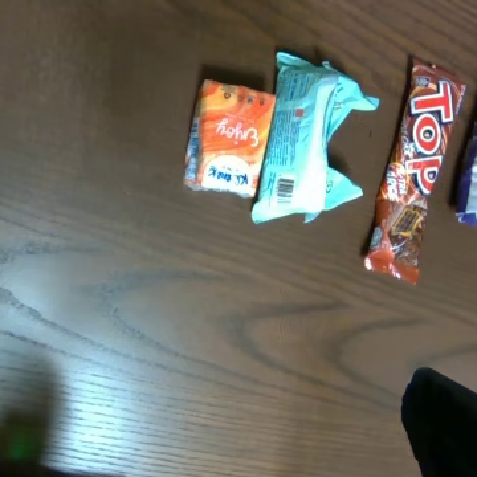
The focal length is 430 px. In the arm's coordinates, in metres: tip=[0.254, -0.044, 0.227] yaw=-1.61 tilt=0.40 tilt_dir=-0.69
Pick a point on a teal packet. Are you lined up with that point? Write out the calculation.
Teal packet: at (302, 139)
Where the gripper would land: (116, 239)
Error right in the picture ≈ 0.130 m
Error up in the picture ≈ 0.075 m
Picture right, in the arm's axes = (cos(yaw), sin(yaw)) = (cos(-1.61), sin(-1.61)) = (-0.039, -0.999)
Picture up, in the arm's axes = (-sin(yaw), cos(yaw)) = (0.999, -0.039)
Move = error right · picture right + error up · picture up = 0.130 · (-0.039, -0.999) + 0.075 · (0.999, -0.039) = (0.070, -0.133) m
New position = tip + move = (0.254, -0.044) + (0.070, -0.133) = (0.324, -0.177) m
Distance to move = √(0.070² + (-0.133)²) = 0.150 m
Lined up (within 0.02 m)? 0.150 ≥ 0.02, so no
